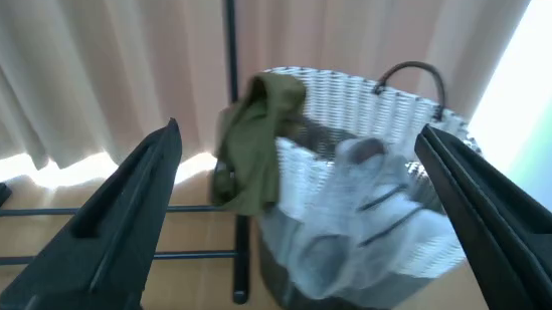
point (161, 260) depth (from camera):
33.5 inches
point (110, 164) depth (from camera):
42.0 inches
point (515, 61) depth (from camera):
34.8 inches
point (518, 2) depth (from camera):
32.1 inches
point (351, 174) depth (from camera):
16.2 inches
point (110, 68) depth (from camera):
34.8 inches
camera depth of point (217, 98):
37.3 inches
